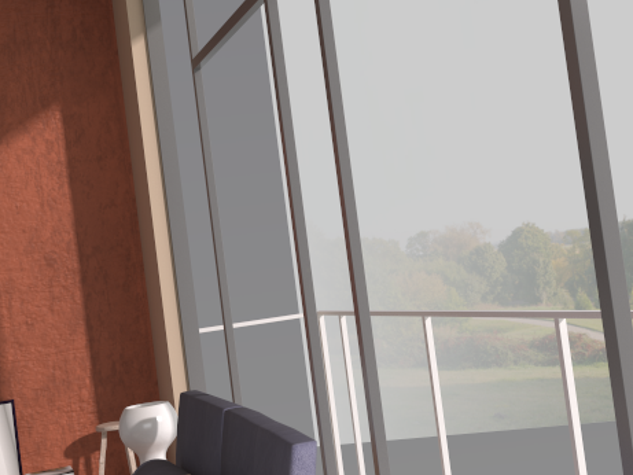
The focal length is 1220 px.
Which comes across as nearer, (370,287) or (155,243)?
(155,243)

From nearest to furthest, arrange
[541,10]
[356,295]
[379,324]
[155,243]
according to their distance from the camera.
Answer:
[356,295] → [155,243] → [541,10] → [379,324]

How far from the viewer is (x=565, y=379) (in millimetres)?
4147

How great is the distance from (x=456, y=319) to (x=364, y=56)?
18.3 feet

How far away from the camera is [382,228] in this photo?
2449cm

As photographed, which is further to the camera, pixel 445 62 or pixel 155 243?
pixel 445 62

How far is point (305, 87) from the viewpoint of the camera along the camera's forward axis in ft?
82.3

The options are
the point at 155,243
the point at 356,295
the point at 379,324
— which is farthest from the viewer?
the point at 379,324

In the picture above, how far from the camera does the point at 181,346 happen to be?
6.93m

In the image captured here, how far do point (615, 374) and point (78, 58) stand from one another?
5737 millimetres

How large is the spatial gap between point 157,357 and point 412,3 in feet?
58.3

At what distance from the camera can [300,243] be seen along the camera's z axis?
4332 mm

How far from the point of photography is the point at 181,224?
22.8 ft

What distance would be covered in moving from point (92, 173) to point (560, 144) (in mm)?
16674

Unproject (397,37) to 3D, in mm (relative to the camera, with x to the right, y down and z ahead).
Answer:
(1612, -3999, 24228)

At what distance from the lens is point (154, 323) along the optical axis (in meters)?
7.31

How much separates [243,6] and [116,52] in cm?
280

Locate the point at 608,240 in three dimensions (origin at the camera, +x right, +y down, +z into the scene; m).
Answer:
(0.54, 0.01, 2.20)

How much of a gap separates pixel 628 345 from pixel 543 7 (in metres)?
21.6

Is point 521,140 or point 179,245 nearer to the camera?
point 179,245

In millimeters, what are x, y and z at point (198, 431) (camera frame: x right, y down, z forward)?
(-384, 640, 4136)

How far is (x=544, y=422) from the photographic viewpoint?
76.3 feet

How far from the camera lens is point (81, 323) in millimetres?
7367
